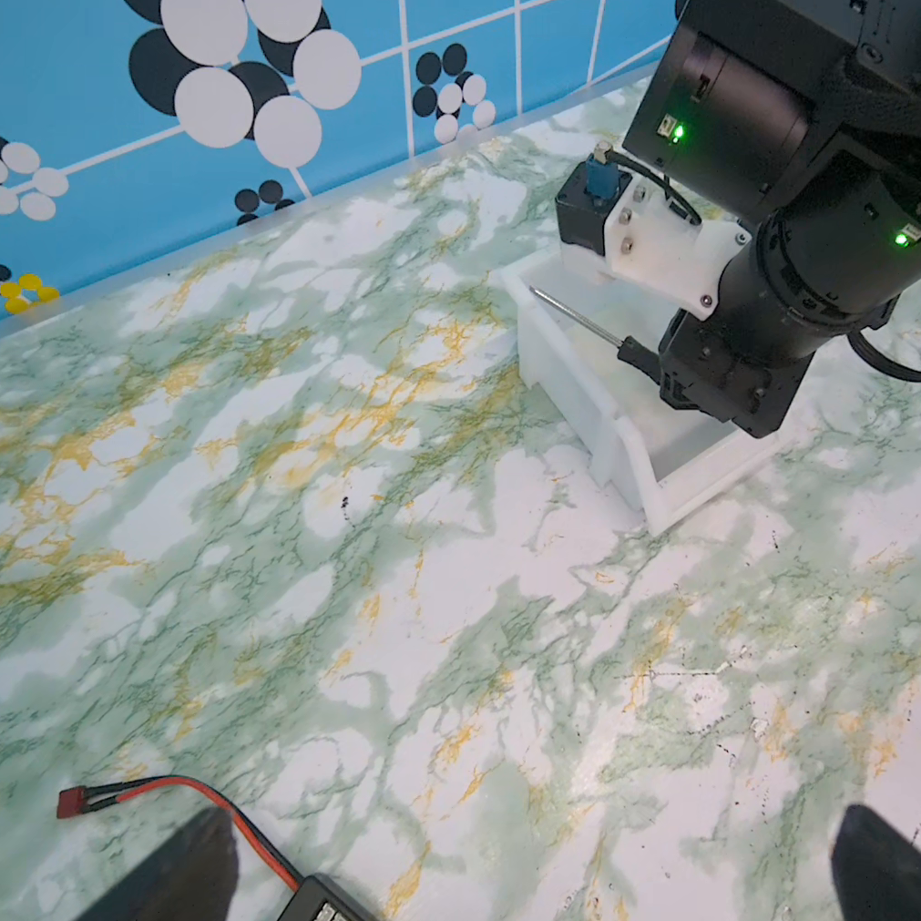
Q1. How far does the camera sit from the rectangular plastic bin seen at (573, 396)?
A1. ~39.1 cm.

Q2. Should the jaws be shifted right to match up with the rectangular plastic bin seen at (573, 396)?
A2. Yes.

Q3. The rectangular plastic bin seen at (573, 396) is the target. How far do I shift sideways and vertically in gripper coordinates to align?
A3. Right 3.4 cm and down 3.9 cm.

